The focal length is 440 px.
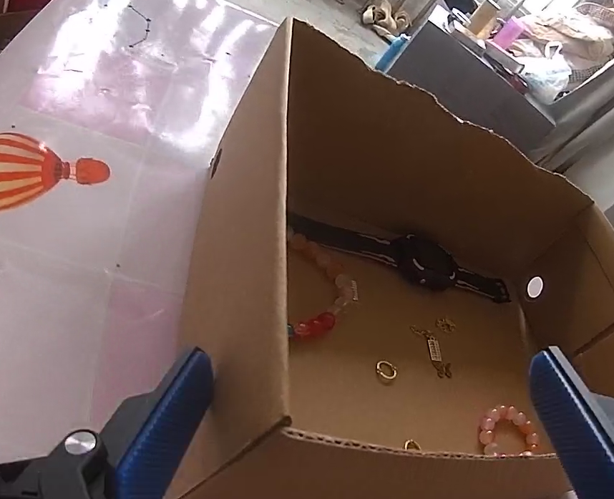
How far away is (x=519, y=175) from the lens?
12.14 inches

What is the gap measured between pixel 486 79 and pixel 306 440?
54.47 inches

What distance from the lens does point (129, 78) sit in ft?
0.963

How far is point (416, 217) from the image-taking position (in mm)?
334

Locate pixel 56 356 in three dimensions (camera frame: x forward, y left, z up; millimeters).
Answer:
(171, 113, -47)

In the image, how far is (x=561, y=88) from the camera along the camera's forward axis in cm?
129.6

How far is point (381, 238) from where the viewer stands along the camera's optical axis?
1.098 ft

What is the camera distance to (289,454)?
105 millimetres

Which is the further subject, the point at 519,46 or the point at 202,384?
the point at 519,46

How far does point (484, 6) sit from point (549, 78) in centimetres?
34.2

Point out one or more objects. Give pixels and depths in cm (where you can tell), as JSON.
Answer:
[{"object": "black watch", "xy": [418, 263], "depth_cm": 31.6}, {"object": "pink bead bracelet", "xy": [507, 431]}, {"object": "orange-and-red bead bracelet", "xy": [328, 302]}, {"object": "gold ring", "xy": [387, 370]}, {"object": "glossy pink table", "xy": [10, 302], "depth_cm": 17.2}]

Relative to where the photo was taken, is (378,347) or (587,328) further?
(587,328)

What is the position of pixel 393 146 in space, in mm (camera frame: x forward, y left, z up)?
(289, -57, 70)

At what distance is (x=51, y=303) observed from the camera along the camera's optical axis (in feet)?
0.601

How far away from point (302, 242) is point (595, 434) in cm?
22.8

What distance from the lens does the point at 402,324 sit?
0.293m

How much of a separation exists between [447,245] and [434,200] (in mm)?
50

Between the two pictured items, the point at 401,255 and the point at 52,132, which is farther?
the point at 401,255
